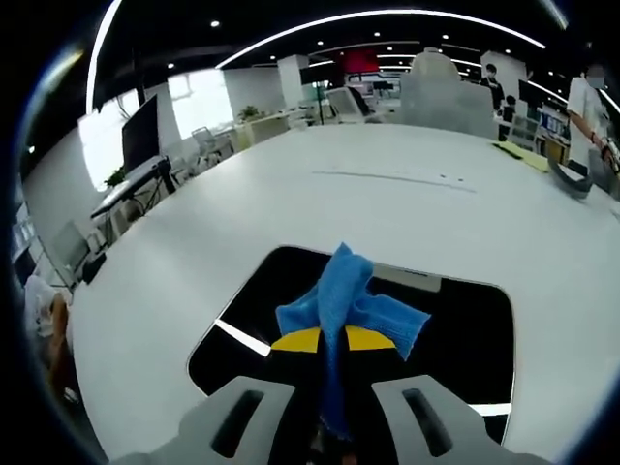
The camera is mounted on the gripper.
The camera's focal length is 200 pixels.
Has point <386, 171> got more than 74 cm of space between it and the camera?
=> no
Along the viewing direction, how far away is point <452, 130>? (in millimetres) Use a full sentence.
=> The distance between the lens and point <452, 130> is 678 mm.
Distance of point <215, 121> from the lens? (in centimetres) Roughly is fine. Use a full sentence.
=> In camera coordinates, point <215, 121> has a depth of 385 cm.
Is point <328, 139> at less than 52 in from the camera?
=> yes
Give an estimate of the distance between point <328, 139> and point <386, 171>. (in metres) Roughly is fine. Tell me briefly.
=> Straight-line distance, point <328, 139> to point <386, 171>: 0.37 m.
